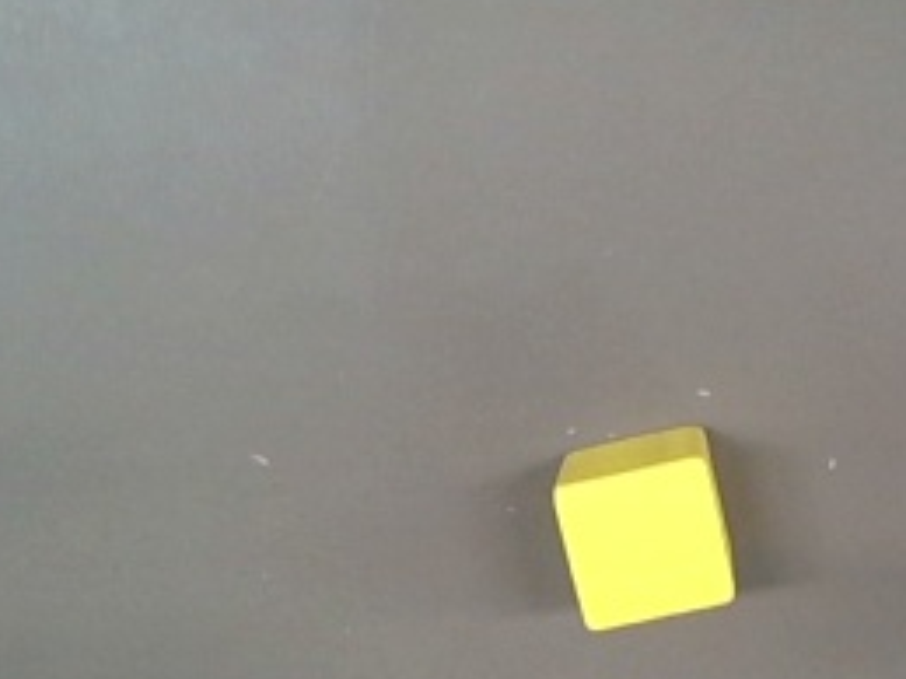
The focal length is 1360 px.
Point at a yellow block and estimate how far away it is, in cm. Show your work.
Location: (634, 502)
Opposite edges: (563, 546), (720, 512)
Span in the image = sqrt((720 - 563)^2 + (546 - 512)^2) = 161 px
Physical span: about 5.1 cm
Depth = focal length * physical span / span in the image = 1360 * 5.1 / 161 = 43.1 cm
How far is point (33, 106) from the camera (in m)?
0.452
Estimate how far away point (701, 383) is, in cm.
46.6
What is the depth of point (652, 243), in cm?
45.7
